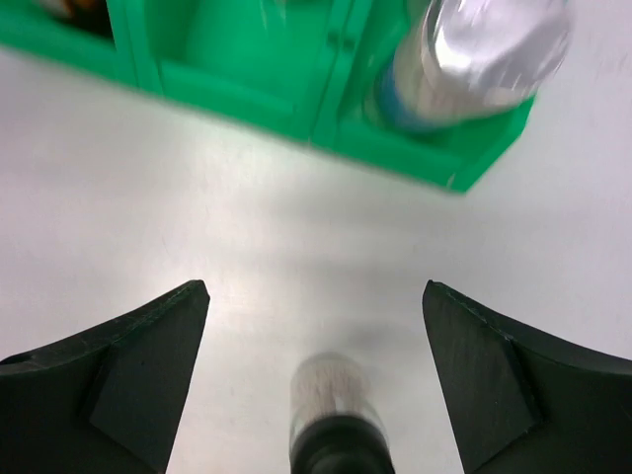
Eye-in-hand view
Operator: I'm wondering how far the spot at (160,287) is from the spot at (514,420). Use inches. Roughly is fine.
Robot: About 11 inches
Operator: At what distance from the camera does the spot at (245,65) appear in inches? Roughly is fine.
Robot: About 11 inches
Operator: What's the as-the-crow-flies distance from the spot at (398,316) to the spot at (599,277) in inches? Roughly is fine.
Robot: About 7 inches
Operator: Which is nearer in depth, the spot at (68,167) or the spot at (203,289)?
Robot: The spot at (203,289)
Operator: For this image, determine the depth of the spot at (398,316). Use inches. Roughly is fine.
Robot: About 13 inches
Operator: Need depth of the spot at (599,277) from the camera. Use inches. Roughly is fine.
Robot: About 13 inches
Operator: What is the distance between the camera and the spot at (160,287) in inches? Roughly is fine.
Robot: About 12 inches
